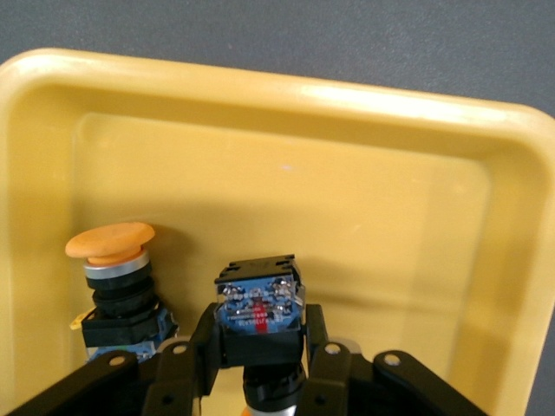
is point (208, 314) nearer to camera compared to point (177, 198)
Return a boolean.

true

Need depth of point (466, 14) from the camera.

Point (466, 14) sits about 15.9 centimetres away.

depth from camera for point (132, 337)

15.8 centimetres from the camera.

the depth at point (124, 40)?

It's roughly 16.6 centimetres from the lens.

What distance separates point (177, 198) from point (124, 40)?

I get 8.3 centimetres.

Along the viewing direction, how far away is point (345, 127)?

It's roughly 15.2 centimetres from the lens.

